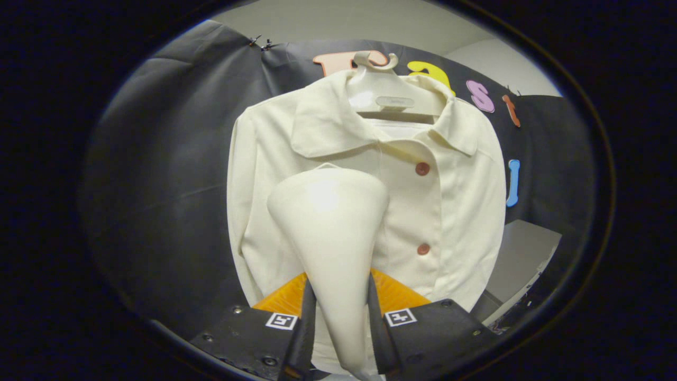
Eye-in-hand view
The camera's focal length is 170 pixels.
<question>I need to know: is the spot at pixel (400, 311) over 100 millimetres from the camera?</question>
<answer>No</answer>
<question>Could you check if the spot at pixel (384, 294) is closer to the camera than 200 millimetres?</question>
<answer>Yes</answer>
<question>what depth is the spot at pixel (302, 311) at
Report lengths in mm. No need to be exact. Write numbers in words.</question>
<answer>Seventy-three millimetres</answer>
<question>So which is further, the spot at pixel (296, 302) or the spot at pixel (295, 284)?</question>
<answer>The spot at pixel (295, 284)</answer>
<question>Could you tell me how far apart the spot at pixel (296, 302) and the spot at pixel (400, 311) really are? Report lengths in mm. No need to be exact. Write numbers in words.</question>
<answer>Sixty-one millimetres</answer>
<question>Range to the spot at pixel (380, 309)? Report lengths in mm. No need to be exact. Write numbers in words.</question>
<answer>Seventy-three millimetres</answer>
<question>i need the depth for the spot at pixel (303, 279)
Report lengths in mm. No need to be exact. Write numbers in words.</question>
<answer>One hundred twelve millimetres</answer>
